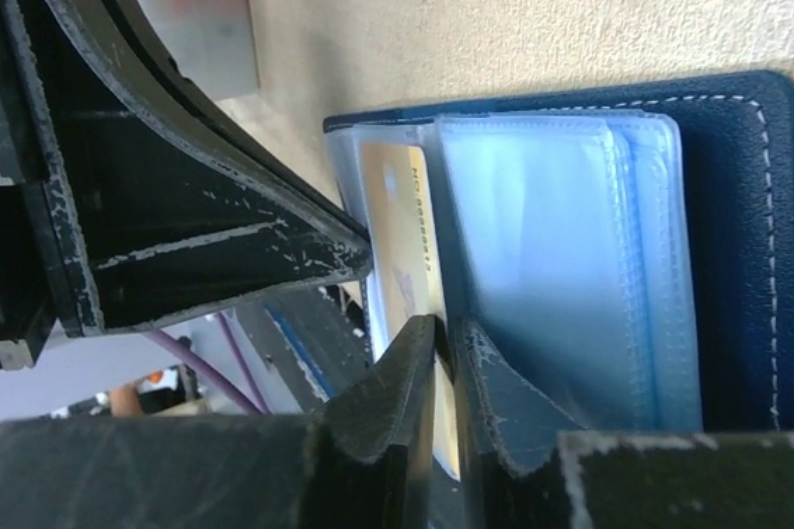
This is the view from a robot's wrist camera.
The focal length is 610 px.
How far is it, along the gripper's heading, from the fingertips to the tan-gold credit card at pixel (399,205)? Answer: ~3 cm
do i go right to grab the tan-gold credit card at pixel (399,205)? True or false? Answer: False
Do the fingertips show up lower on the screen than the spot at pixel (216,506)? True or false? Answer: False
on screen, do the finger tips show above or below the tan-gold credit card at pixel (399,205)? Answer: Below
